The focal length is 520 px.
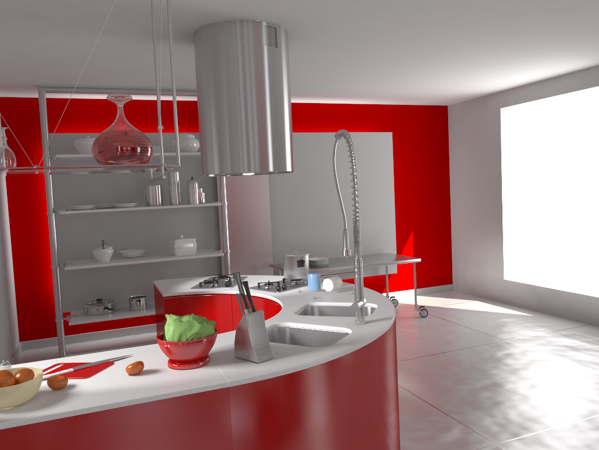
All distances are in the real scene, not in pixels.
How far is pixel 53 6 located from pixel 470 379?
3.78 meters

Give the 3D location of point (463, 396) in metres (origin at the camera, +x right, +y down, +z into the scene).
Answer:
(1.17, 1.22, 3.70)

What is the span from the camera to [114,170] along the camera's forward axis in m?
1.89

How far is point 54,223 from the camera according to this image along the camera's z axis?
4889 mm

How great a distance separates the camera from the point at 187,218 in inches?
223

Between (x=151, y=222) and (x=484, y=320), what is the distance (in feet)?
12.4

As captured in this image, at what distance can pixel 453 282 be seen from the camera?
739 cm

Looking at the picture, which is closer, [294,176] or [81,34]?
[81,34]

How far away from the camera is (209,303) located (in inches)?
137

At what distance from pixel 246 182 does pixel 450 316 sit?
9.12ft

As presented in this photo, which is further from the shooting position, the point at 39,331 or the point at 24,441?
the point at 39,331

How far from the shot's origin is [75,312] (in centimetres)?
520

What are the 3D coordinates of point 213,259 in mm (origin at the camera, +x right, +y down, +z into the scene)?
(-965, 389, 5802)

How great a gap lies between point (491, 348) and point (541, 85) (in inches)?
117

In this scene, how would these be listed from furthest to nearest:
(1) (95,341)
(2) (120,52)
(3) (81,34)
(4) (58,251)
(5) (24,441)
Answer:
(1) (95,341), (4) (58,251), (2) (120,52), (3) (81,34), (5) (24,441)

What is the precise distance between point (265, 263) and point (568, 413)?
3.45 m

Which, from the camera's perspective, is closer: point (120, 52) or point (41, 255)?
point (120, 52)

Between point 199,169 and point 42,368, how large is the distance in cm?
387

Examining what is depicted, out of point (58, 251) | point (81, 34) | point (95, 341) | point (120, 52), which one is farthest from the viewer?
point (95, 341)

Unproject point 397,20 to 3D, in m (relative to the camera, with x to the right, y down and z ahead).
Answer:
(0.64, -1.34, 3.40)

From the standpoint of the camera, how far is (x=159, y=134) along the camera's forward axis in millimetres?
2137

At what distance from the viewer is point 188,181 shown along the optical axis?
5182mm

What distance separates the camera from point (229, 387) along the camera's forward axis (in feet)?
5.83
